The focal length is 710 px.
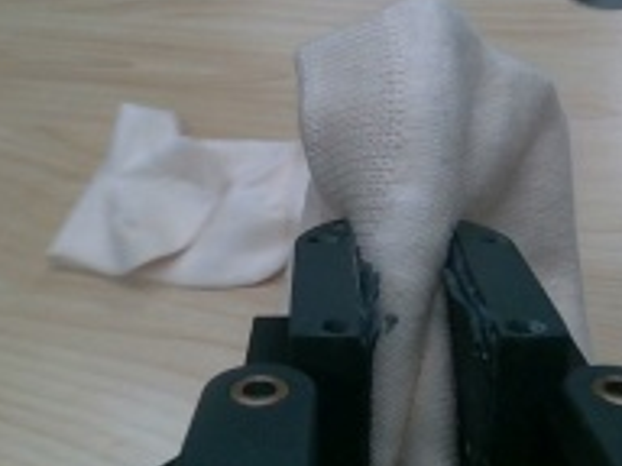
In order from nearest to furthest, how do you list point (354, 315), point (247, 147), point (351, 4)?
point (354, 315) → point (247, 147) → point (351, 4)

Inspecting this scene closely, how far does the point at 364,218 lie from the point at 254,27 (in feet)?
1.090

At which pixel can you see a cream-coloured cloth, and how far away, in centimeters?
[442, 160], 9.8 centimeters

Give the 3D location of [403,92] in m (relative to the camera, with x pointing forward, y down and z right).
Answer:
(0.102, -0.020, 0.014)

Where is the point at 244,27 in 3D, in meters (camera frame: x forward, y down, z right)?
(0.410, -0.119, -0.038)

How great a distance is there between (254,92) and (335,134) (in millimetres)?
267

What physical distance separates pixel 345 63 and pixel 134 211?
206mm

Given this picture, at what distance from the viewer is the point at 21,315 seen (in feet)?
0.970

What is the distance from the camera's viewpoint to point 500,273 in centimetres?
8.7

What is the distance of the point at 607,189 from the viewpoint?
277mm

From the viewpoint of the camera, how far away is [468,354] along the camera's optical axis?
3.25 inches

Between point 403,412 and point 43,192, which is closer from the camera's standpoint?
point 403,412

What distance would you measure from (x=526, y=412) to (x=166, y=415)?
195 millimetres

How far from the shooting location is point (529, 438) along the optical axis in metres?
0.076

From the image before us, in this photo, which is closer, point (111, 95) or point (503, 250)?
point (503, 250)

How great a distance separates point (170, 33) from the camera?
1.379 ft

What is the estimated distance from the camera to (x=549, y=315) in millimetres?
77

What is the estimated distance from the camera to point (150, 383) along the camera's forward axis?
261mm
